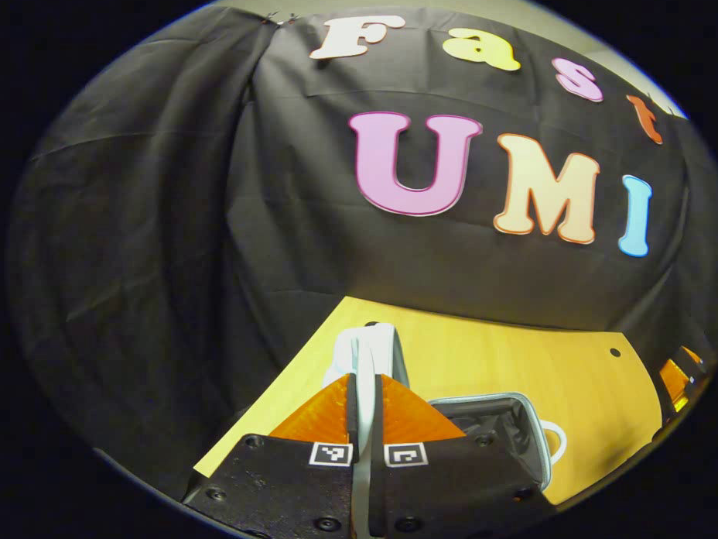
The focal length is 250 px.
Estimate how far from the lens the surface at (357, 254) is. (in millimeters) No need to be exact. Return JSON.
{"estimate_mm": 684}
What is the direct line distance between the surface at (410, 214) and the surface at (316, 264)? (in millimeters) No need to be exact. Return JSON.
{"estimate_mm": 325}
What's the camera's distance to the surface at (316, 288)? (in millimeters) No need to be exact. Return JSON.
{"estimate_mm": 784}
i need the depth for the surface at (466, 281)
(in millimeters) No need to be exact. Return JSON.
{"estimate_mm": 625}
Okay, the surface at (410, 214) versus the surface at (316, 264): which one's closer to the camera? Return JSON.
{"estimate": "surface at (410, 214)"}
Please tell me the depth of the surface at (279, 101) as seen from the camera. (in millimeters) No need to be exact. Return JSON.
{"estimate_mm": 520}
